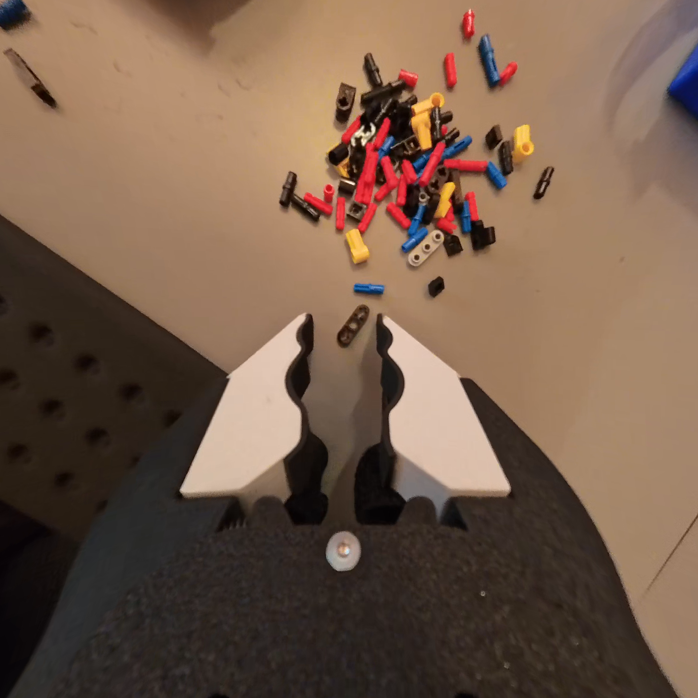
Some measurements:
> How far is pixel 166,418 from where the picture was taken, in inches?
The depth is 5.1 inches.
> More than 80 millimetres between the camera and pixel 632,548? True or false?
True.
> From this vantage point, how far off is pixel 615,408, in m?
Roughly 0.173 metres.
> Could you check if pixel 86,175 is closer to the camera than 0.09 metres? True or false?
False.
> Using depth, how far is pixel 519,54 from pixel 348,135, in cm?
My estimate is 10.8 centimetres.
